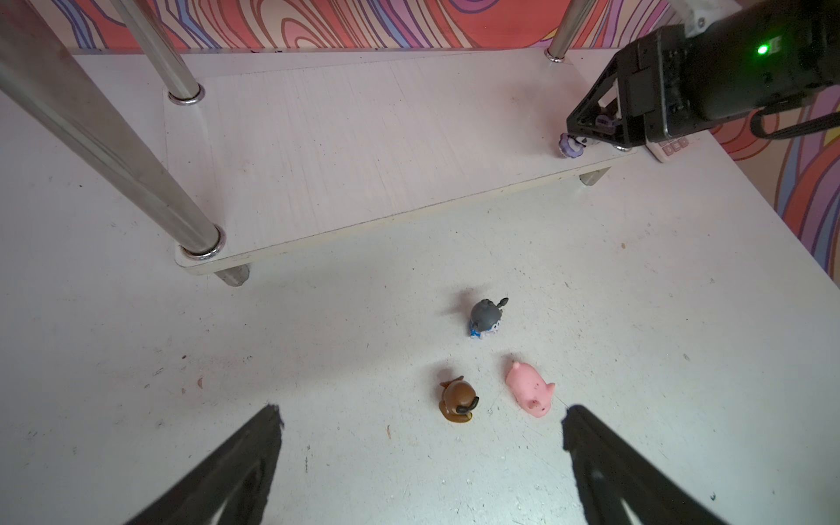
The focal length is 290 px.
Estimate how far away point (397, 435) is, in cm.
25.6
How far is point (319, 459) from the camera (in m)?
0.240
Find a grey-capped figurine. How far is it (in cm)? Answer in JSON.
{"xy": [485, 316], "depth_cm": 27.2}
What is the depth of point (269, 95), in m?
0.302
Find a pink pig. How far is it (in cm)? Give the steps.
Pixel: (532, 392)
Edges: (518, 403), (540, 375)
Size in the image = √((540 - 518)² + (403 - 375)²) = 36 px
Physical size ≈ 3.1 cm
Depth = focal length × physical size / size in the image = 290 × 3.1 / 36 = 25.0 cm
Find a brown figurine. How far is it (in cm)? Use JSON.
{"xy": [459, 400], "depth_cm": 23.7}
